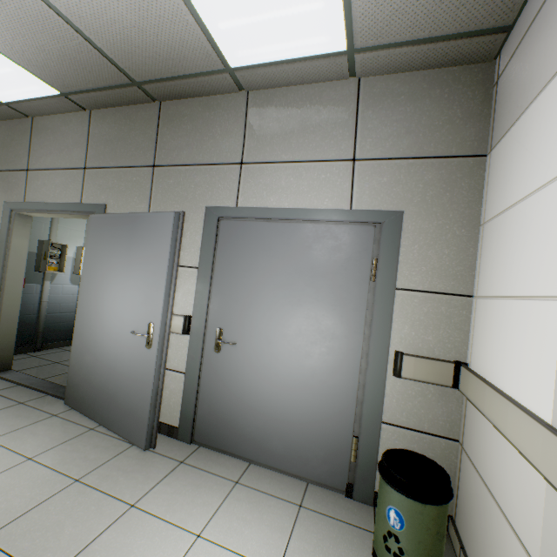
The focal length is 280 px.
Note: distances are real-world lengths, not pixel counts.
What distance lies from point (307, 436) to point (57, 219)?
5118mm

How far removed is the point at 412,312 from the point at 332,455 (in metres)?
1.26

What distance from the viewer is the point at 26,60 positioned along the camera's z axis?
2525 mm

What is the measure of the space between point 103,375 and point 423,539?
2747mm

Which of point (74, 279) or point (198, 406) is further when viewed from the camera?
point (74, 279)

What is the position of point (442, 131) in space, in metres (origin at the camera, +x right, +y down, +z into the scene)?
(1.22, -1.09, 2.07)

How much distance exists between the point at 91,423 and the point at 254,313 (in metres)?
1.95

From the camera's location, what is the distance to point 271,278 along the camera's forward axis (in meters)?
2.39

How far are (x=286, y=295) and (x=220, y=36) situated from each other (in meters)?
2.00

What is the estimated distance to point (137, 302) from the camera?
2.51 metres

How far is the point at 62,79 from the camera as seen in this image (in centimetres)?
274

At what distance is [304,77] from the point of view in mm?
2350

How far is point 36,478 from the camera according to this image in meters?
1.94

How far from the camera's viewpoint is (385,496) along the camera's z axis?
1.58 m

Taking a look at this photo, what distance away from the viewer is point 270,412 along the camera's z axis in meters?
2.33

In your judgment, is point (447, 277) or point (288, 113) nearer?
point (447, 277)

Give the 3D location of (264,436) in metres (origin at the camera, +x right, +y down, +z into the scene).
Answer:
(-0.12, 1.32, 2.33)

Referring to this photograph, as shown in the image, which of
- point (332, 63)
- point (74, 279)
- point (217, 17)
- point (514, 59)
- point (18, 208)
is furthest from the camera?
point (74, 279)

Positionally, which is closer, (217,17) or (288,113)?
(217,17)

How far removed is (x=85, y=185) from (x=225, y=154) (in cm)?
179

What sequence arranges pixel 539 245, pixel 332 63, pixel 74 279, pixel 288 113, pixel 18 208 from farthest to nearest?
pixel 74 279 → pixel 18 208 → pixel 288 113 → pixel 332 63 → pixel 539 245

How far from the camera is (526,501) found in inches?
44.2

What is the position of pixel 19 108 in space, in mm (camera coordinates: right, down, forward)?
(-3125, -2054, 3361)
